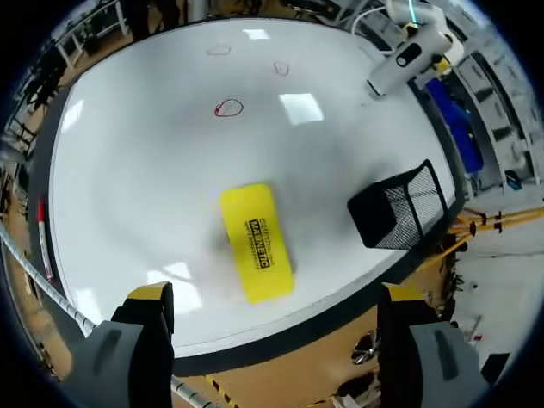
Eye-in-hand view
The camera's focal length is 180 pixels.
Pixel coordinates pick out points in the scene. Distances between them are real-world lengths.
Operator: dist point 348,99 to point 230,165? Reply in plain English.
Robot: My estimate is 23 cm.
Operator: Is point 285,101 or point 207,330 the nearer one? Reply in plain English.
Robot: That's point 207,330.
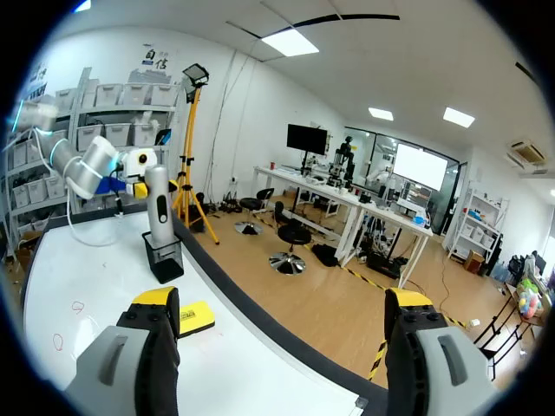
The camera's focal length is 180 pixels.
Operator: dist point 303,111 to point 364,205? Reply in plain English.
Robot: My estimate is 301 cm.
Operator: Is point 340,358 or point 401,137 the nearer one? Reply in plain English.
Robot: That's point 340,358.
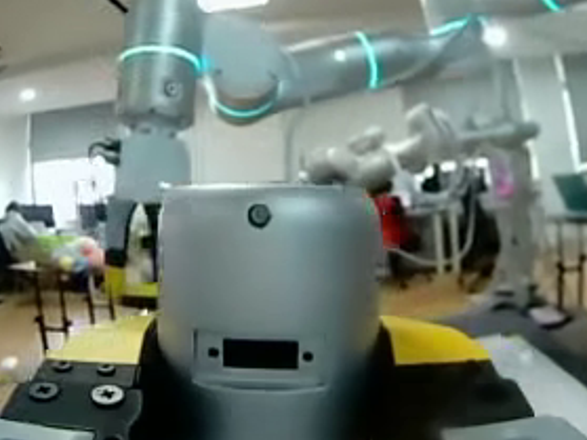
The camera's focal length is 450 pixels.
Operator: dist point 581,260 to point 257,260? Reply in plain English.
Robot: My estimate is 271 cm.
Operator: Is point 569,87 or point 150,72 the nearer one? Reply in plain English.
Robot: That's point 150,72.
